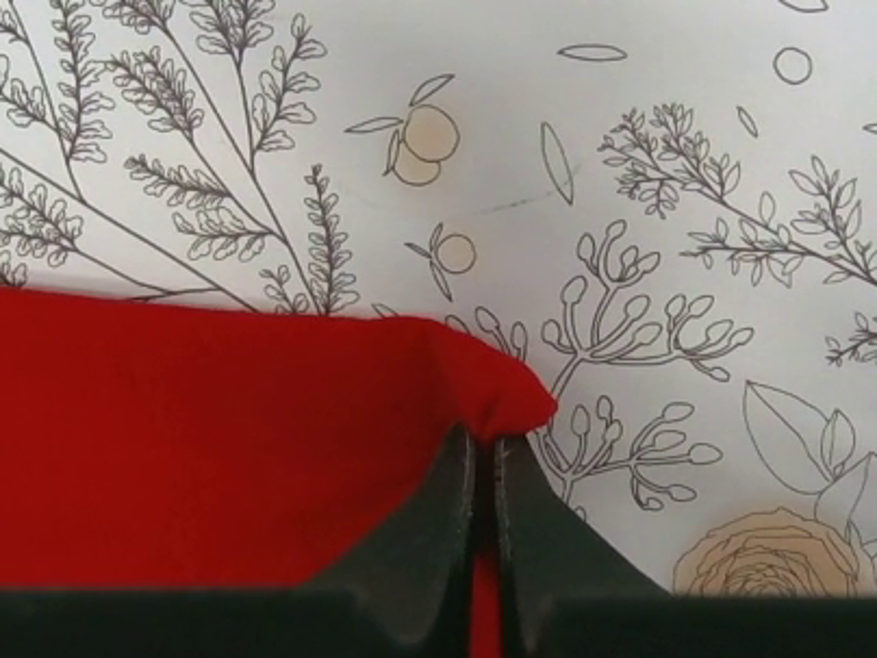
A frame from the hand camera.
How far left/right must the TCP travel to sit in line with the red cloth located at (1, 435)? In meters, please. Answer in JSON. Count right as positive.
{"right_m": -0.086}

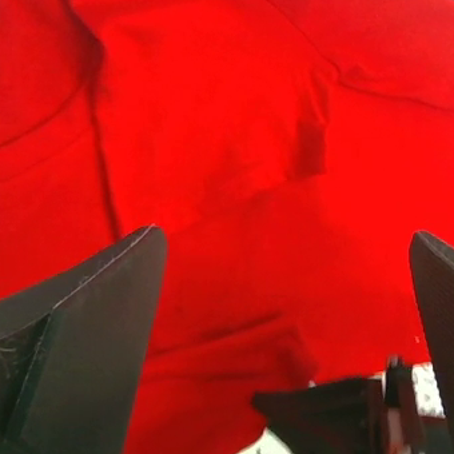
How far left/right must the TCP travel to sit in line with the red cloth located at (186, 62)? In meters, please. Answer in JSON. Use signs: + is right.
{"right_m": -0.059}

